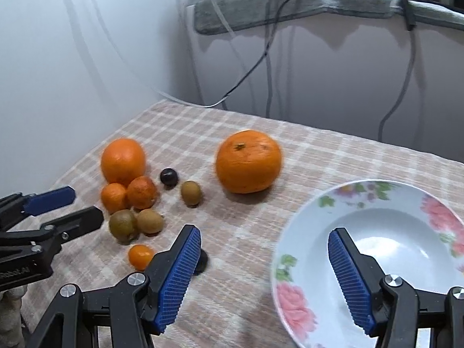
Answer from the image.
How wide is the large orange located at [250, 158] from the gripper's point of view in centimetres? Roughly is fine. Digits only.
6
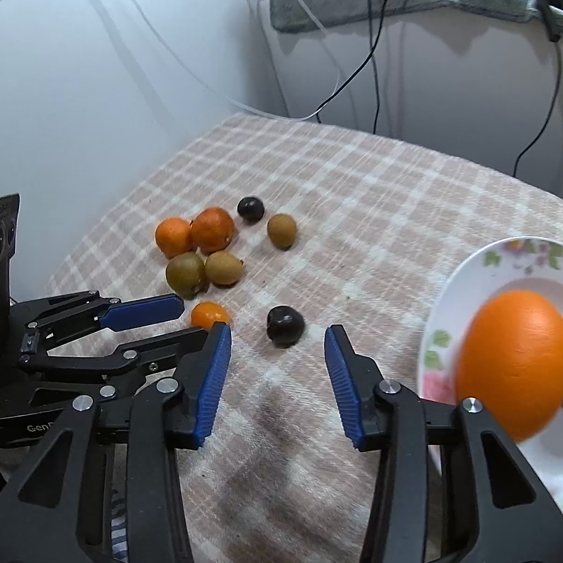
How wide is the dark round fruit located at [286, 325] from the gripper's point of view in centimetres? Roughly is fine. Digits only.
2
